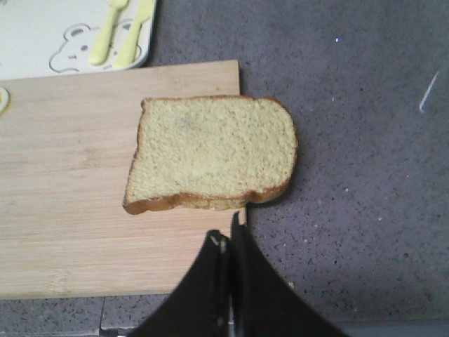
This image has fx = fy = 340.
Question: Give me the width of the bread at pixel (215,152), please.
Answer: Around 139 millimetres, I'd say.

